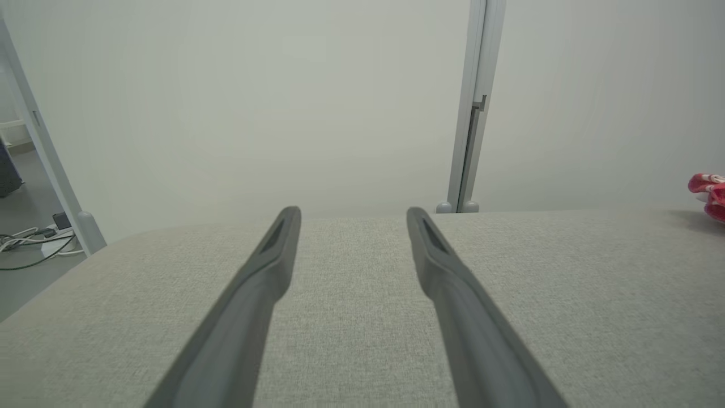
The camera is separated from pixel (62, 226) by 109 cm.
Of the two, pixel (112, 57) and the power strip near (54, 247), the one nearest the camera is pixel (112, 57).
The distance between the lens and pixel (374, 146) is 66 cm.
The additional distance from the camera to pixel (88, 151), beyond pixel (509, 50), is 9 cm.
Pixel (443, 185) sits 71 cm from the camera.
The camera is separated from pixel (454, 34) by 56 cm.
